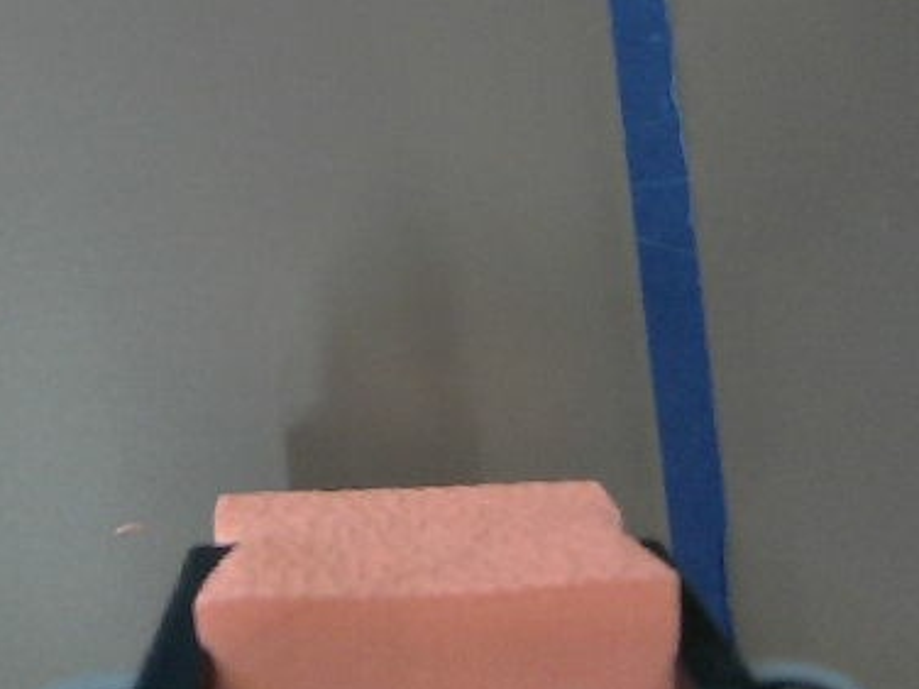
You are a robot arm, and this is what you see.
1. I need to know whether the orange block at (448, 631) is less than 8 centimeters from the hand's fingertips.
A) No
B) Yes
B)
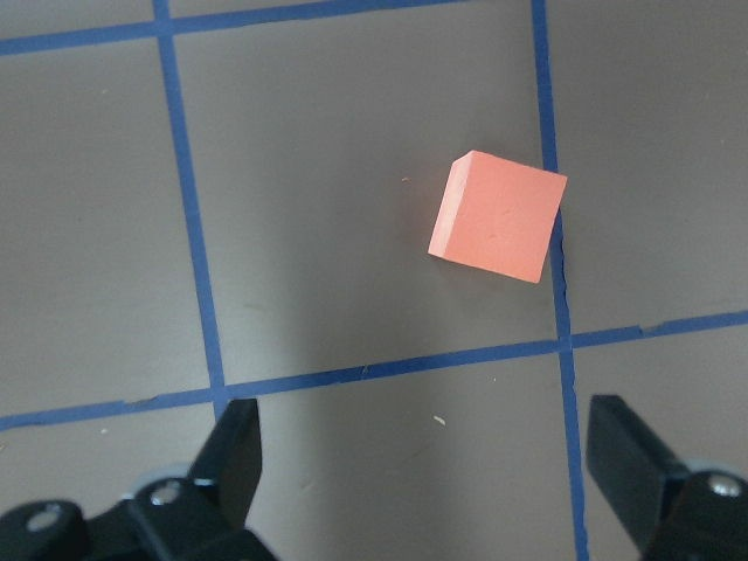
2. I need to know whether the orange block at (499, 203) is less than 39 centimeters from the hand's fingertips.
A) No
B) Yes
B)
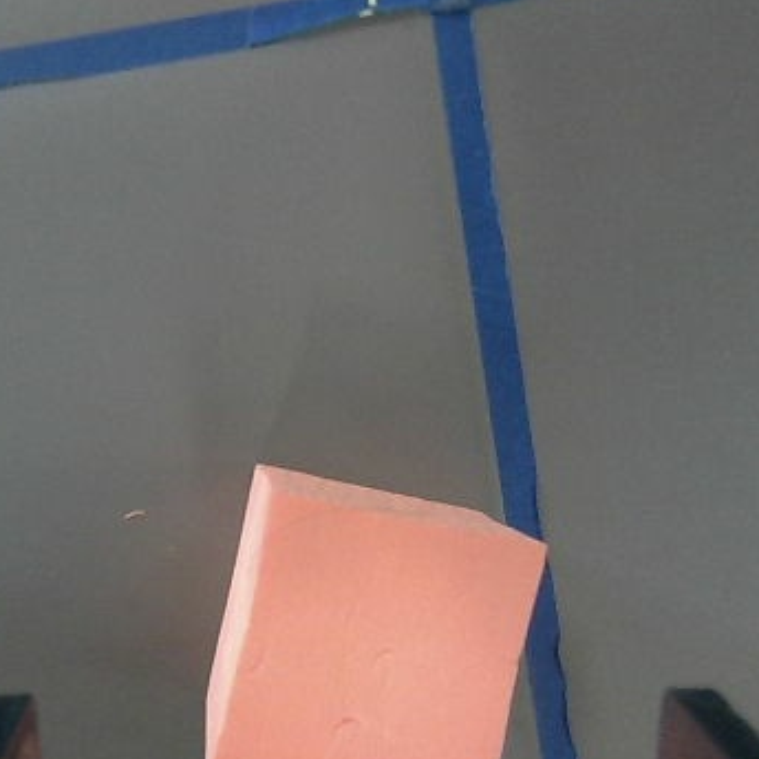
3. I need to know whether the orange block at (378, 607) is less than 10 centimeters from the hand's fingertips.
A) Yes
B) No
A)
